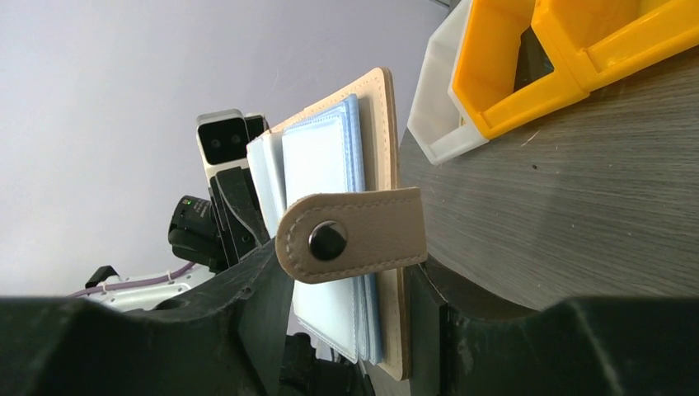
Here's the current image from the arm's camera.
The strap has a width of 0.021 metres.
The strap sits 0.093 metres from the camera.
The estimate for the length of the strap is 0.041 metres.
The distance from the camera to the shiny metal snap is 0.087 metres.
